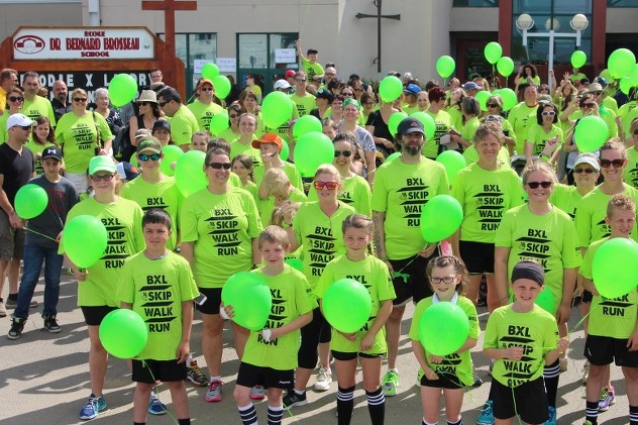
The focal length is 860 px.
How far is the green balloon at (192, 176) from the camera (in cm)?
697.7
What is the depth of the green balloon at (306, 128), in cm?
864.1
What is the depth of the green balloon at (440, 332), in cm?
483.6
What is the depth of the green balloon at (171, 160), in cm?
795.3
